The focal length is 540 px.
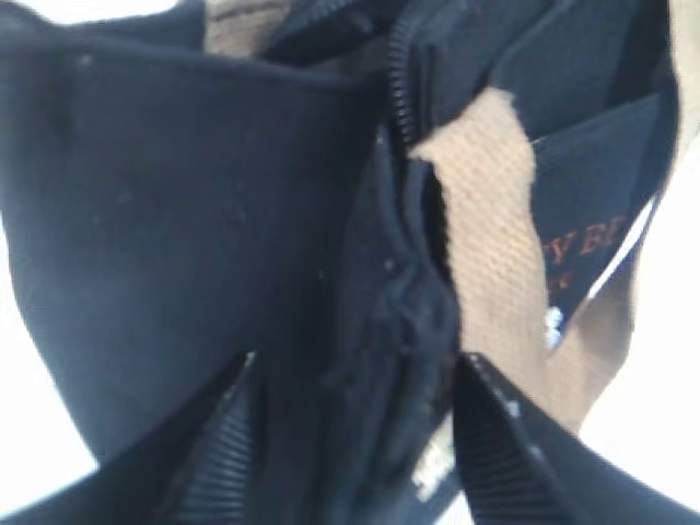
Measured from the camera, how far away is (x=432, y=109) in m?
0.112

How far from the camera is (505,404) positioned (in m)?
0.092

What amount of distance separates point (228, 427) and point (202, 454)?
12 millimetres

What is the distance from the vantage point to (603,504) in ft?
0.216

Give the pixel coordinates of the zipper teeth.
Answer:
(399,77)

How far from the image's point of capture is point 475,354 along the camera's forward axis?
115 mm

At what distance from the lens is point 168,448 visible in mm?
78

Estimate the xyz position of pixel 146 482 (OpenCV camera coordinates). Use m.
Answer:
(-0.027, 0.030, 0.070)

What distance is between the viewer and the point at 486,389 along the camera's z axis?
9.8cm

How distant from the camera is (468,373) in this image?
107 mm

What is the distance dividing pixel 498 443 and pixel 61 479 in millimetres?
148

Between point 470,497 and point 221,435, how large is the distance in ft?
0.166

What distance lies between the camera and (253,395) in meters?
0.104

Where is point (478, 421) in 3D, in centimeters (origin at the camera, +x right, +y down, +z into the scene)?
(2.3, 3.2, 10.0)
